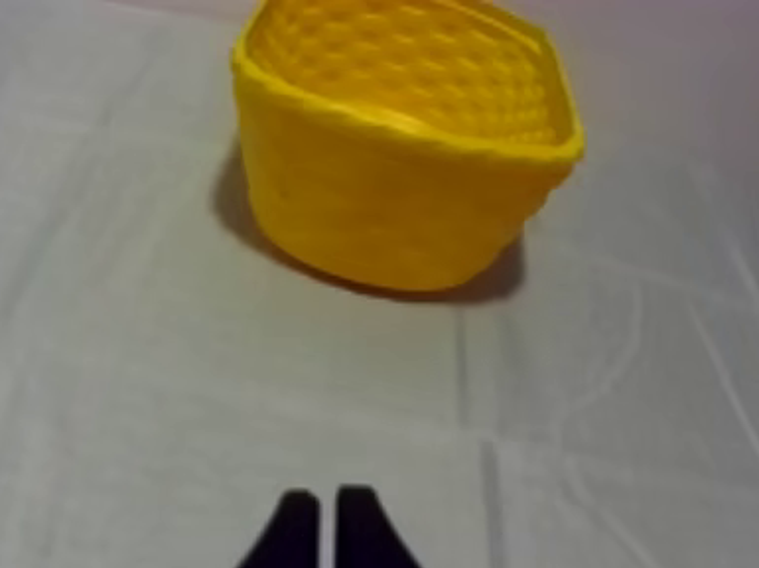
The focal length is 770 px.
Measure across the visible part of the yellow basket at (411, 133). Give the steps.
Actual size ≈ 16.7 cm
Edges: (241, 144), (582, 144)
Size in pixels = 582 − 241 = 341 px
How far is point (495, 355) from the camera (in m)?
0.399
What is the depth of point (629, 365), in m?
0.424
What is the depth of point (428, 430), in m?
0.353
